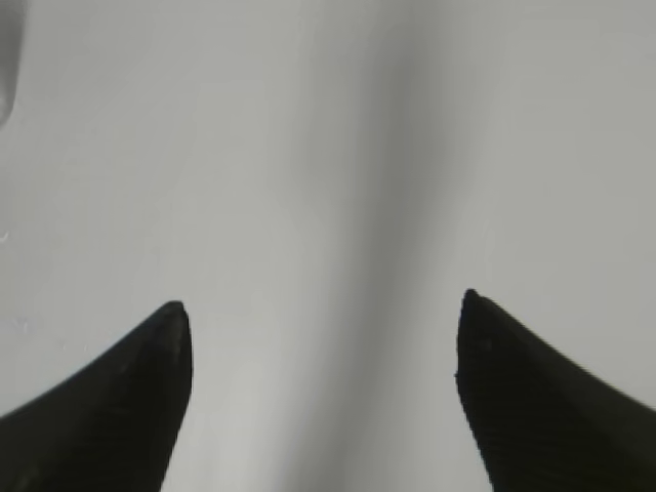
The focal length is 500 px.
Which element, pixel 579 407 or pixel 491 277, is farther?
pixel 491 277

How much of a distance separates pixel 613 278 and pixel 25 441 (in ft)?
1.289

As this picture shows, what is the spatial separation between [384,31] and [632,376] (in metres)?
0.310

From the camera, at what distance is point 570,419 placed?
0.073 m

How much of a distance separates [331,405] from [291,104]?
219 millimetres

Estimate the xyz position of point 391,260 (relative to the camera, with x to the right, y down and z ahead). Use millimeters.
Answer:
(44, 24, 366)

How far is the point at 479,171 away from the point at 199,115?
0.207m

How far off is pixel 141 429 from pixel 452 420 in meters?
0.318

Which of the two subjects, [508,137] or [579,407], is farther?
[508,137]

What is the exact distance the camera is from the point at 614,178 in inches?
14.67

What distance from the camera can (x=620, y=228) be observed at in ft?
1.221

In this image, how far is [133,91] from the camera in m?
0.361

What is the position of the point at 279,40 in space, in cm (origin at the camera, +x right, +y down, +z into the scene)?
(-3.7, -13.5, 36.5)

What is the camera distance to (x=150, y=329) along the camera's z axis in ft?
0.331

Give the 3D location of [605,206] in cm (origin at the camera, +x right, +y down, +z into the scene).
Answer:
(20.2, -1.6, 37.2)

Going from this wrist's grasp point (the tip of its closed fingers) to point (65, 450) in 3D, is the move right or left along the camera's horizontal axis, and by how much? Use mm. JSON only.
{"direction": "left", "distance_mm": 33}

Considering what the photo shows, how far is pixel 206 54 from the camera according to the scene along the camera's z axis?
1.190ft

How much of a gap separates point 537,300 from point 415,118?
160 mm

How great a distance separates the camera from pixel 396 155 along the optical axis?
14.45 inches

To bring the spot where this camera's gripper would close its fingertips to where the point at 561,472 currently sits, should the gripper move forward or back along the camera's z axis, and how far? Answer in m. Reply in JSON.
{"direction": "back", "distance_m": 0.046}

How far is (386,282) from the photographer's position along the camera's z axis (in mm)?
366

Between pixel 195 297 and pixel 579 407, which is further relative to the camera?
pixel 195 297

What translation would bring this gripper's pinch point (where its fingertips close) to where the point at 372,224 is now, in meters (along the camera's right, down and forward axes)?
(0.032, -0.028, 0.245)

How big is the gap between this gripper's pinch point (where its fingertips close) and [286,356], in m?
0.252

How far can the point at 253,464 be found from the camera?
360 mm
